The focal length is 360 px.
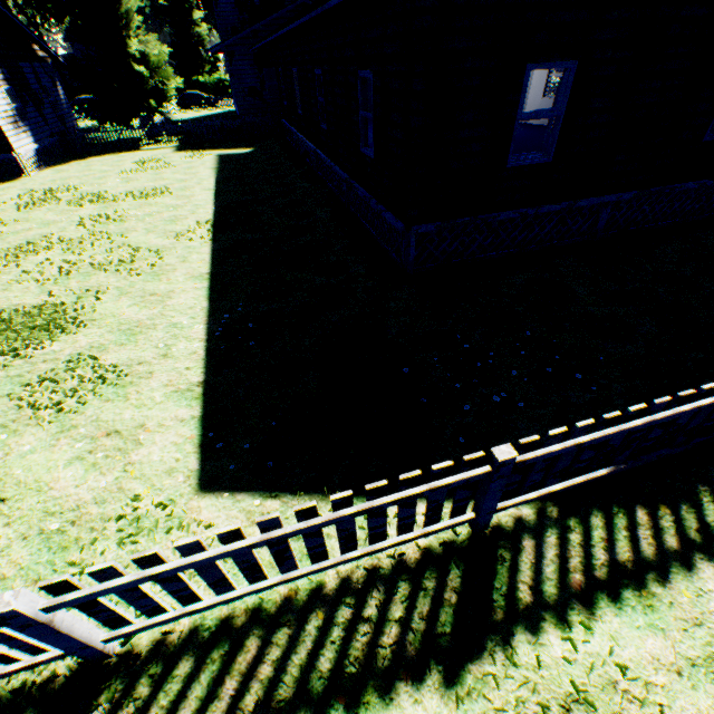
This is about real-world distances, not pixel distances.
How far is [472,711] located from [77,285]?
1038 cm

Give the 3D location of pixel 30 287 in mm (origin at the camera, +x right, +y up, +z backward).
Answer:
(-7734, 1653, -8461)

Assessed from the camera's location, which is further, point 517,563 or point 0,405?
point 0,405

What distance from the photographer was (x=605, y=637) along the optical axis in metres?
2.97

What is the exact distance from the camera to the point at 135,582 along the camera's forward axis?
2506 millimetres

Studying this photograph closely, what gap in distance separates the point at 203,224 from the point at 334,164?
15.5ft

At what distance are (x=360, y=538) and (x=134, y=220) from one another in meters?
12.8

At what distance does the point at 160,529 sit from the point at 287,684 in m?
2.02

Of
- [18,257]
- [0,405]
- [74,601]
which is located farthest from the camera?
[18,257]

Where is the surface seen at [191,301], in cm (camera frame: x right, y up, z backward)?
(-351, 117, -757)

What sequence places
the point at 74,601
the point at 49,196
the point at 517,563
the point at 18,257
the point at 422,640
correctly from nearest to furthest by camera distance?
the point at 74,601, the point at 422,640, the point at 517,563, the point at 18,257, the point at 49,196

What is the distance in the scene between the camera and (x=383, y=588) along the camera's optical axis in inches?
131

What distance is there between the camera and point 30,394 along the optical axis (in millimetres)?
5504

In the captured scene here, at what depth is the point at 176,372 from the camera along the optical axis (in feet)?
19.2

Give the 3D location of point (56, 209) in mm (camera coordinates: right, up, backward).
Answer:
(-11238, 5525, -13344)

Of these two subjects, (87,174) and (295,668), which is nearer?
(295,668)

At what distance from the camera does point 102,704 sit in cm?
280

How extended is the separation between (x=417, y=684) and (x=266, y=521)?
5.87 ft

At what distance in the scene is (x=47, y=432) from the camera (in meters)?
4.98

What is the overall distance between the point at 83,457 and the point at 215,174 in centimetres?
1550

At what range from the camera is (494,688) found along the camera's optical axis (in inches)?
109

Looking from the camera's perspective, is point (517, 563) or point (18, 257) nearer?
point (517, 563)

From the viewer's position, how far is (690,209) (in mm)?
10266
